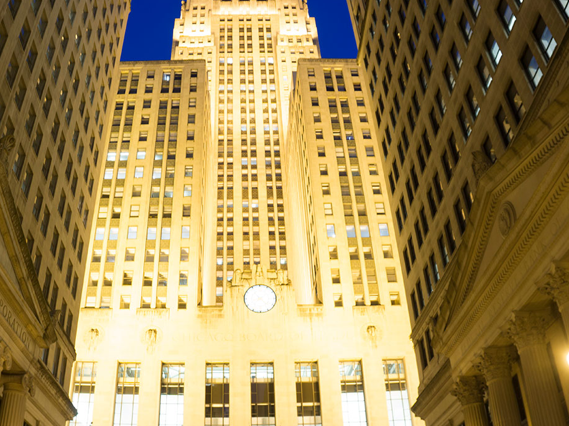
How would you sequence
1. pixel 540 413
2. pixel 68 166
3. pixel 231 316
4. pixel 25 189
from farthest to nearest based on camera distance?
pixel 231 316, pixel 68 166, pixel 25 189, pixel 540 413

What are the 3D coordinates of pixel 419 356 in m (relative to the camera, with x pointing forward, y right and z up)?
(48.79, 10.67, -11.49)

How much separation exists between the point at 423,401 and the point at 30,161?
33.7 m

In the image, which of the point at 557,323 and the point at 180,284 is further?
the point at 180,284

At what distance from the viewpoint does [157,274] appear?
77.6 meters

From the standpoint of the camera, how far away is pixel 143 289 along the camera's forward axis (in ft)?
249

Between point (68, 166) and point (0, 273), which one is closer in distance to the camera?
point (0, 273)

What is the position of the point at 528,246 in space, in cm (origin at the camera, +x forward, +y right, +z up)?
(2844, 1100, -154)

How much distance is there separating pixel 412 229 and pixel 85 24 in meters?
32.6

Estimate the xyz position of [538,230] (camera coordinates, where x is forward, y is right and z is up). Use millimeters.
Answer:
(27287, 10983, -798)

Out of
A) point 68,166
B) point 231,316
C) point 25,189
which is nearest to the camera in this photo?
point 25,189

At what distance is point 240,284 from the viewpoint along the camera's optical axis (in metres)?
76.6

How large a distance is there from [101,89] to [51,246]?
64.6 ft

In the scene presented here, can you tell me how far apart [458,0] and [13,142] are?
27.6 m

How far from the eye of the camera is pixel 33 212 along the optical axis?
39.1 metres

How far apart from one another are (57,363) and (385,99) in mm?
35854

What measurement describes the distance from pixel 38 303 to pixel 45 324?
1.64 meters

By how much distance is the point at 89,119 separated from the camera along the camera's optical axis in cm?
5293

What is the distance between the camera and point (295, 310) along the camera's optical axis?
2952 inches

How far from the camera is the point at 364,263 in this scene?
79815mm

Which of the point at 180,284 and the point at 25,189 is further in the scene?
the point at 180,284

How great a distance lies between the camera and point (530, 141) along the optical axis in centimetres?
2729

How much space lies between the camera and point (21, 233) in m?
33.4
